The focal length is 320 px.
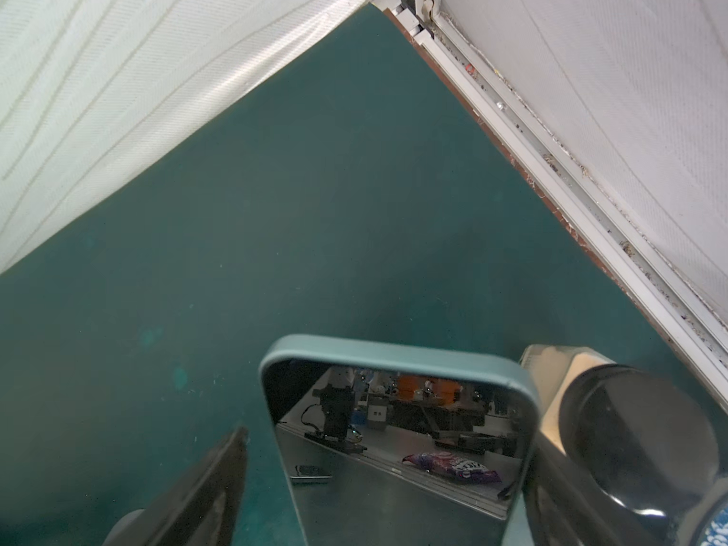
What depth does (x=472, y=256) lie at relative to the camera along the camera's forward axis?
22.6 centimetres

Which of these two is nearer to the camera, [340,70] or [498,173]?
[498,173]

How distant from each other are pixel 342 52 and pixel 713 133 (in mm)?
265

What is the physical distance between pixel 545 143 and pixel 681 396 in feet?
0.78

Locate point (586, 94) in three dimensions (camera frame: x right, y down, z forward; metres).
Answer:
(0.160, -0.120, 0.218)

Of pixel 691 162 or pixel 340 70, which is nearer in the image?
pixel 691 162

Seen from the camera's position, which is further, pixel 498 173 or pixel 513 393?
pixel 498 173

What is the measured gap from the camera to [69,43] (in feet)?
0.72

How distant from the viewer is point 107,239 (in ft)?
0.98

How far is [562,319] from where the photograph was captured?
205 mm

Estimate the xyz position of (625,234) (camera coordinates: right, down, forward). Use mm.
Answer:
(213, -29, 249)

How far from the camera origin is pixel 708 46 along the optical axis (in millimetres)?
139

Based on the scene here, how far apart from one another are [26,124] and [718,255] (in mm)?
488

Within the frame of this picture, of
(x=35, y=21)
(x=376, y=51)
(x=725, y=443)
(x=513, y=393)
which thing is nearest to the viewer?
(x=513, y=393)

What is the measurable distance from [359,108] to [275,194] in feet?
0.32

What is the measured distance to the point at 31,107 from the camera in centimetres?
24.0

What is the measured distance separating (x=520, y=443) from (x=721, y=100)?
7.78 inches

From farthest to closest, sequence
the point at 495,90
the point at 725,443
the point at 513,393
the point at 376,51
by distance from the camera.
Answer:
the point at 495,90 → the point at 376,51 → the point at 725,443 → the point at 513,393

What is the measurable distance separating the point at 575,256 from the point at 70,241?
16.62 inches

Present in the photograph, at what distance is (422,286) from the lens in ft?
0.76

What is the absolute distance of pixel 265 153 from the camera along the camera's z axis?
11.04 inches

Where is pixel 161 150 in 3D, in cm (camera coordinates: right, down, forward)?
(-18.8, -10.8, 30.8)

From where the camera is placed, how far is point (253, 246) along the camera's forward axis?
26.6 centimetres
